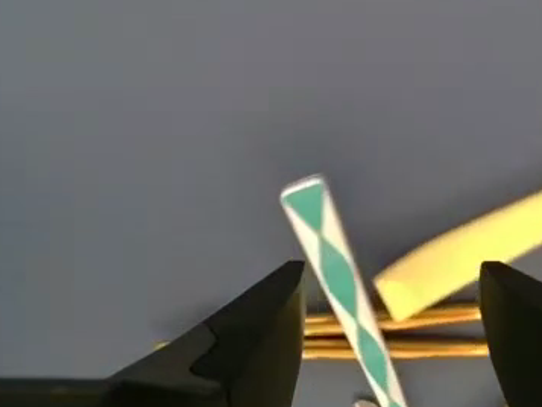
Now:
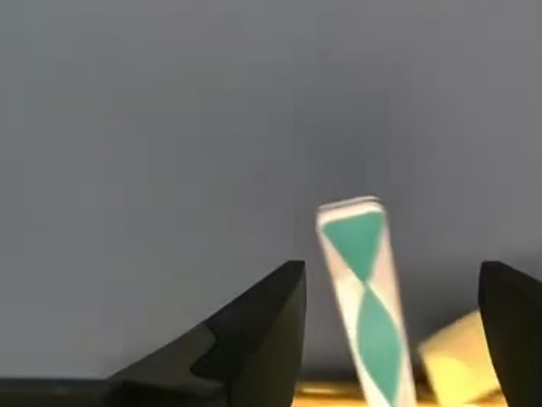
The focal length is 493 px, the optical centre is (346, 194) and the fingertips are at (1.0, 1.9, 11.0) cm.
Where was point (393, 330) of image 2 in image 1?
[347, 265]
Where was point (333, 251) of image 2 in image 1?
[293, 214]
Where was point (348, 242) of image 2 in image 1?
[302, 206]
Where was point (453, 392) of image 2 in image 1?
[403, 310]
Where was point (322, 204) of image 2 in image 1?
[286, 183]
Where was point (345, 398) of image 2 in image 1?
[326, 324]
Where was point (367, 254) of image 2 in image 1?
[317, 212]
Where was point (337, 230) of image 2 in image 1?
[293, 199]
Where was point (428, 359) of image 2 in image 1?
[381, 287]
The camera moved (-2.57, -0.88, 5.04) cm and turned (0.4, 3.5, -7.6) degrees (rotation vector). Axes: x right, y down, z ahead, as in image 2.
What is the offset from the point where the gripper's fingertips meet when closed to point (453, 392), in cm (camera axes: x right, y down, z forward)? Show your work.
Same point in image 1: (403, 310)
Lens distortion: small
Corrected for the turn = (403, 310) rotated by (-0.4, -3.5, 7.6) degrees = (357, 318)
Parallax in x = 357 - 453 = -96 px
Pixels from centre = 357 - 346 = 11 px
Depth = (focal length * move right - pixels from centre * move ahead) / parallax = (493 * (-2.57) - 11 * 5.04) / (-96) = (-1267.01 - 55.44) / (-96) = -1322.45 / (-96) = 13.8 cm
Right of the camera = (x - centre x) * depth / focal length = (453 - 346) * 13.8 / 493 = 3.0 cm
Down from the camera = (y - centre y) * depth / focal length = (392 - 194) * 13.8 / 493 = 5.5 cm
Offset = (right, down, depth) - fingertips = (3.0, 5.5, 13.8) - (1.0, 1.9, 11.0) = (2.0, 3.6, 2.8) cm
Between the fingers? no
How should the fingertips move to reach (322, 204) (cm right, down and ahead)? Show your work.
Same point in image 1: (286, 183)
Lens distortion: small
Corrected for the turn = (286, 183) rotated by (-0.4, -3.5, 7.6) degrees = (257, 176)
Parallax in x = 257 - 322 = -65 px
Pixels from centre = 257 - 346 = -89 px
Depth = (focal length * move right - pixels from centre * move ahead) / parallax = (493 * (-2.57) - (-89) * 5.04) / (-65) = (-1267.01 - (-448.56)) / (-65) = -818.45 / (-65) = 12.6 cm
Right of the camera = (x - centre x) * depth / focal length = (322 - 346) * 12.6 / 493 = -0.6 cm
Down from the camera = (y - centre y) * depth / focal length = (204 - 194) * 12.6 / 493 = 0.3 cm
Offset = (right, down, depth) - fingertips = (-0.6, 0.3, 12.6) - (1.0, 1.9, 11.0) = (-1.6, -1.6, 1.6) cm
Between the fingers? no
